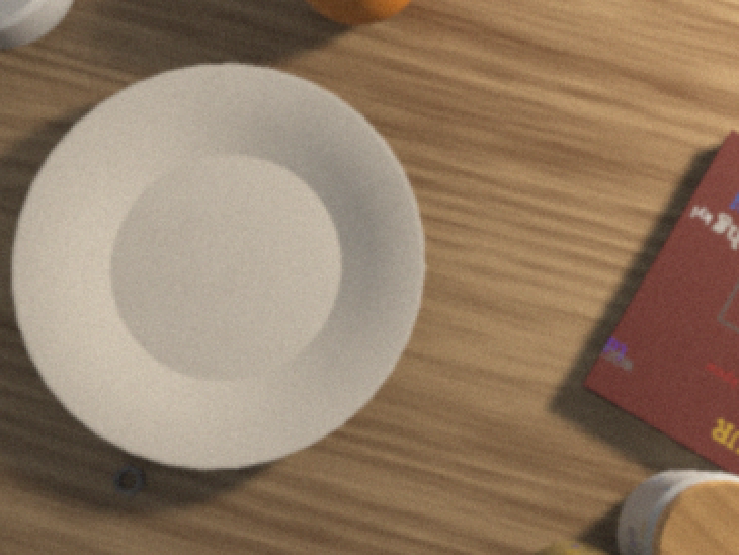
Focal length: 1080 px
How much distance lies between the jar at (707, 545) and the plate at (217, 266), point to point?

roughly 0.329m

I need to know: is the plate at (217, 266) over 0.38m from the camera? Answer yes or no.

Yes

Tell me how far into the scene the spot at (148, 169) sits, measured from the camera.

I'd say 0.677m.

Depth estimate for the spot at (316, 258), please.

Roughly 0.662m from the viewpoint.

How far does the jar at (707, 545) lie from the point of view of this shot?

I'd say 0.507m.

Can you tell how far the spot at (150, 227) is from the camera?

It's 0.674m away.

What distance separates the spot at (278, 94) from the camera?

The camera is 0.666m from the spot at (278, 94).

